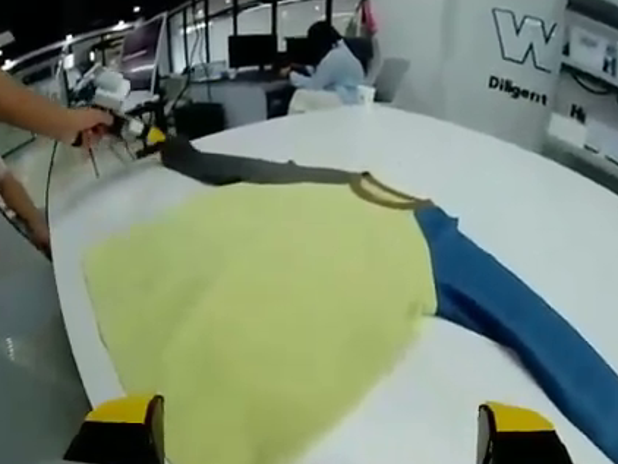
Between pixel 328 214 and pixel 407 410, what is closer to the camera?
pixel 407 410

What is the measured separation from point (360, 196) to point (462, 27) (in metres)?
2.594

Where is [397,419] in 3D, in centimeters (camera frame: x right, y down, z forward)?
(6.2, 12.9, 18.1)

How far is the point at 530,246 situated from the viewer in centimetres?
35.9

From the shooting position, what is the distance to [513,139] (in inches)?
82.50

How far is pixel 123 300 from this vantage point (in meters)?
0.274

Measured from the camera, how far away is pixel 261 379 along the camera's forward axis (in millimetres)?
209

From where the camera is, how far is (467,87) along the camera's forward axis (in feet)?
7.200

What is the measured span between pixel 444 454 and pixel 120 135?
66.1 cm

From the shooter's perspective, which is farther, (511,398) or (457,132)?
(457,132)

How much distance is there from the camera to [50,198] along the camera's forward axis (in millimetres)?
519

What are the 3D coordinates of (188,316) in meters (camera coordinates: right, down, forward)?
(-0.110, 0.075, 0.258)

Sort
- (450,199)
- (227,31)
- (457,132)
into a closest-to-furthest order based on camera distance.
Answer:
1. (450,199)
2. (457,132)
3. (227,31)

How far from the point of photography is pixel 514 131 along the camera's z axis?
2060 mm

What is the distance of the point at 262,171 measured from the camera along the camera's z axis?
52.9 cm

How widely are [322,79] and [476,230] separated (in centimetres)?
197.8

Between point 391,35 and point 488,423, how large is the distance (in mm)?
2874

